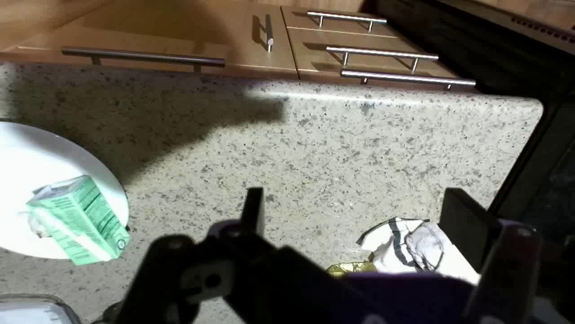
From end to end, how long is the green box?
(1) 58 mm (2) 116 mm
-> 2
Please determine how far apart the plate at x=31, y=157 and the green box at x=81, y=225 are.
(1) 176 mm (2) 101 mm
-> 2
